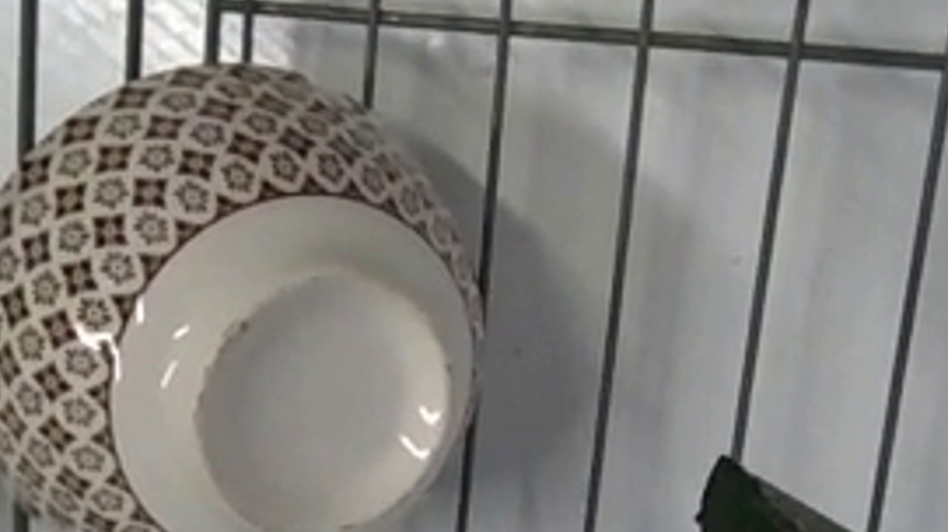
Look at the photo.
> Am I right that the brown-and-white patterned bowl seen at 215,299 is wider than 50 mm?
yes
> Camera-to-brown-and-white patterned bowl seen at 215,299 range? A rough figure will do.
Around 239 mm.
